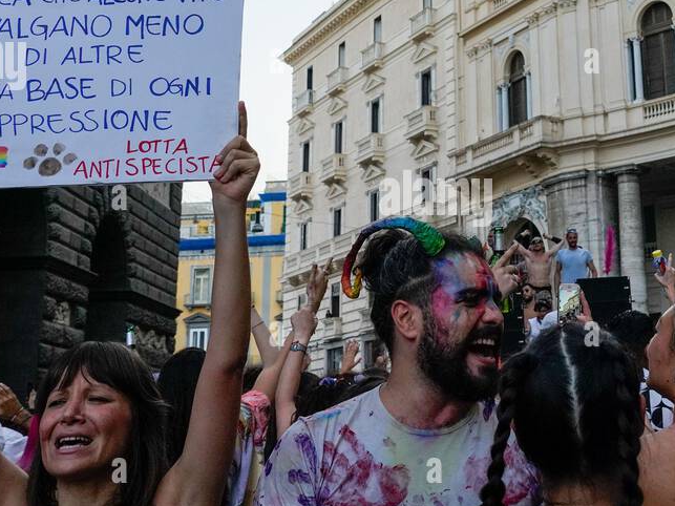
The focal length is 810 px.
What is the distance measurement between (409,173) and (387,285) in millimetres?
28016

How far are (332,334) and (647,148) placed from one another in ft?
50.6

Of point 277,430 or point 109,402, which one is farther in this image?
point 277,430

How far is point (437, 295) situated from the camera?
7.56 ft

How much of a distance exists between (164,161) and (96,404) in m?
0.98

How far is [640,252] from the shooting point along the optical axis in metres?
21.2

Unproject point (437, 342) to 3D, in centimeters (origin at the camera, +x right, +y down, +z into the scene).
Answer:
(28, 25, 225)

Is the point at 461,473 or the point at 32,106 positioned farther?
the point at 32,106

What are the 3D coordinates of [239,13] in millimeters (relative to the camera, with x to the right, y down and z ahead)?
(-359, -902, 3108)

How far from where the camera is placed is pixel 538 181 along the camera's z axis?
2359 cm

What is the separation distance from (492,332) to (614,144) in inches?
841

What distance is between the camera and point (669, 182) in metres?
22.8

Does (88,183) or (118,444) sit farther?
(88,183)

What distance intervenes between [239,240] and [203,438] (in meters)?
0.54

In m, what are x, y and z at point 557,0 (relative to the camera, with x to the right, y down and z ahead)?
(6.60, -7.56, 23.57)

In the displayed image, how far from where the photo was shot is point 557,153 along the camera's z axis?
902 inches

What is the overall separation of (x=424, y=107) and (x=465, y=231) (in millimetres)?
5726

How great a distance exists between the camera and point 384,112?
32.4 meters

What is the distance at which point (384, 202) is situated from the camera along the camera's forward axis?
31165 mm

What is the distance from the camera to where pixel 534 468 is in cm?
207

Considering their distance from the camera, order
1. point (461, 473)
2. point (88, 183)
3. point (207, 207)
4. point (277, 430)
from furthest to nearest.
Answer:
point (207, 207) > point (277, 430) > point (88, 183) > point (461, 473)

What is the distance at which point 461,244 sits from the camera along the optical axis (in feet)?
7.93

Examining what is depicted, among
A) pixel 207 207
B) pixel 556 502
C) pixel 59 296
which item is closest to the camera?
pixel 556 502
